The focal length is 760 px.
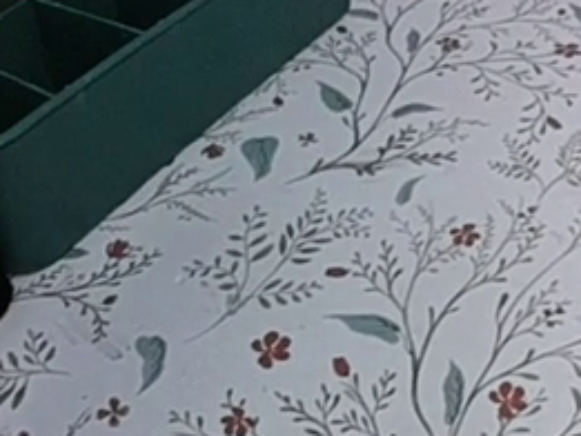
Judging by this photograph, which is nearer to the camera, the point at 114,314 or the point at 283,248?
the point at 114,314

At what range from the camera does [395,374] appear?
0.289 meters

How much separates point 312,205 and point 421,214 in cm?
5.2

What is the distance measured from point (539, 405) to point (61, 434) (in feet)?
0.605

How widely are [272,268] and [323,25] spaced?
0.635 feet

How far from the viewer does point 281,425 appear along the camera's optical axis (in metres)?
0.277

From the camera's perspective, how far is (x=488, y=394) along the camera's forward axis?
27.8 cm

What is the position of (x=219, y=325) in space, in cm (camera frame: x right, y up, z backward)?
(-3.0, -4.5, -31.2)

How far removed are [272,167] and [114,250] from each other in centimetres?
8.9

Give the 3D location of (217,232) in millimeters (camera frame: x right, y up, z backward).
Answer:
(-34, -7, -350)

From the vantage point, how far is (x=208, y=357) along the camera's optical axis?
301 millimetres

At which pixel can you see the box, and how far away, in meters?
[192, 30], 0.353 meters

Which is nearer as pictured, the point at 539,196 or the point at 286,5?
the point at 539,196

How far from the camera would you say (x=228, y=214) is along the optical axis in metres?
0.359

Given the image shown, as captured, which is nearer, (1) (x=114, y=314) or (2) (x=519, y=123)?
(1) (x=114, y=314)

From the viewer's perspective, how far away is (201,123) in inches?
15.64

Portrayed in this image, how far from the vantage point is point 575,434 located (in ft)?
0.859

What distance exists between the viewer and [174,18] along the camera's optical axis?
33.9 cm
